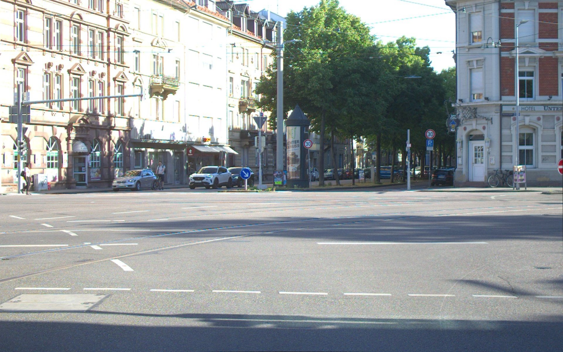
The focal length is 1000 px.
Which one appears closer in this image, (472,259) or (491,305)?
(491,305)

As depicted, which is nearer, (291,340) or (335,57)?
(291,340)

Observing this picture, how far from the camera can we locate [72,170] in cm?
6716

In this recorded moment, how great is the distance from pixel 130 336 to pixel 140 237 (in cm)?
984

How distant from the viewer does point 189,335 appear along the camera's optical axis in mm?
8435

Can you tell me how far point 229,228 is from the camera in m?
20.5

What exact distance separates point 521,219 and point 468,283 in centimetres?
1158

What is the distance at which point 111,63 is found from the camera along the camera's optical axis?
72772mm

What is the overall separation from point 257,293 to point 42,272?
3.25 metres

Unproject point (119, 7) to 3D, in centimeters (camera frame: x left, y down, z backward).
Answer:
(1173, -1203, -7363)

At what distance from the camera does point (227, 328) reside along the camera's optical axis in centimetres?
876

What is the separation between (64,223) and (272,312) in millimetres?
13316

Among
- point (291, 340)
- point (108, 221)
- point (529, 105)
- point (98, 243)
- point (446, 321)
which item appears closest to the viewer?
point (291, 340)

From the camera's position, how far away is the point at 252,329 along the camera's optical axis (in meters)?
8.77

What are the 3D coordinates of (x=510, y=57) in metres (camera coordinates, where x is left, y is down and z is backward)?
(-13.20, -6.52, -57.53)

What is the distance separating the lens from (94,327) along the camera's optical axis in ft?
28.2

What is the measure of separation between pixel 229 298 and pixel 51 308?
77.8 inches

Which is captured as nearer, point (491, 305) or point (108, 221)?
point (491, 305)

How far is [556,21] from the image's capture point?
57.6 m

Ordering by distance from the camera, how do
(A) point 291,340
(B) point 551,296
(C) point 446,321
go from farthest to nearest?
(B) point 551,296, (C) point 446,321, (A) point 291,340

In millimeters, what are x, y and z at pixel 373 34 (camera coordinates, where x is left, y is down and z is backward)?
(-6502, -9462, -69570)

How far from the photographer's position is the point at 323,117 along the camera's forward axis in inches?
2945

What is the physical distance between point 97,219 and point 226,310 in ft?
47.2
